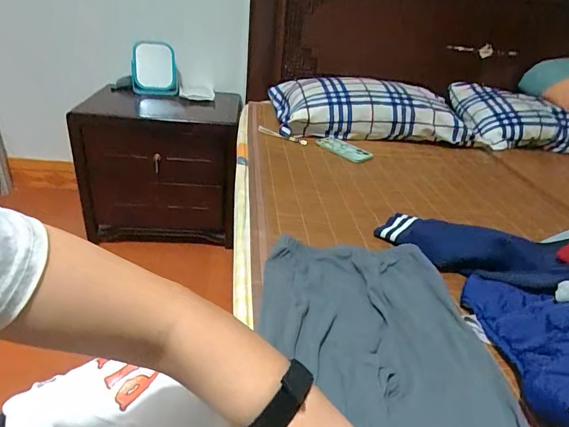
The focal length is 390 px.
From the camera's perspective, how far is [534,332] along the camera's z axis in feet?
1.558

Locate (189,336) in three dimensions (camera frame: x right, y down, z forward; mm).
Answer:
(-67, 87, 276)

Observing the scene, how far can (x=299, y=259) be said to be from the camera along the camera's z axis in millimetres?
617

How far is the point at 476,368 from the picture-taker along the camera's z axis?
0.474 meters

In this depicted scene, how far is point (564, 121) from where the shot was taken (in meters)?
1.298

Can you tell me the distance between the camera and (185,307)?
28.2 centimetres

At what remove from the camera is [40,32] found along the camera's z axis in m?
1.513

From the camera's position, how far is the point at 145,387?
1.465 feet

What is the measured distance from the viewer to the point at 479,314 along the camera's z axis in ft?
1.794

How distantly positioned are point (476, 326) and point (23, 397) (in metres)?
0.576

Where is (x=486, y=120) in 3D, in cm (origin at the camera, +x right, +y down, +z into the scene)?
(66.6, -30.6, 129.2)

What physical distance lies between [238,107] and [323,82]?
352mm

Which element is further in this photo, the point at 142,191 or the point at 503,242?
the point at 142,191

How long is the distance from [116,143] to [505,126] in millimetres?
1238

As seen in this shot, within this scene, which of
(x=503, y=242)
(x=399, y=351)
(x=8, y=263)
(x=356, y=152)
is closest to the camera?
(x=8, y=263)

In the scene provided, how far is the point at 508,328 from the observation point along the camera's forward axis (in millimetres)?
516

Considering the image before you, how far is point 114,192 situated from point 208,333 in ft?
3.769

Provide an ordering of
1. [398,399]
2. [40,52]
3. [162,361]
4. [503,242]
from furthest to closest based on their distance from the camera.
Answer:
1. [40,52]
2. [503,242]
3. [398,399]
4. [162,361]

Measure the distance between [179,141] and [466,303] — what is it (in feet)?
3.134

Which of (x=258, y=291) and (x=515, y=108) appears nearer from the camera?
(x=258, y=291)

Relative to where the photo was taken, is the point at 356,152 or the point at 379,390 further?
the point at 356,152

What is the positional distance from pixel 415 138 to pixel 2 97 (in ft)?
5.221

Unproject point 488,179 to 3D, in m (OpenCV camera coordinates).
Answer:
(0.518, -0.086, 0.997)
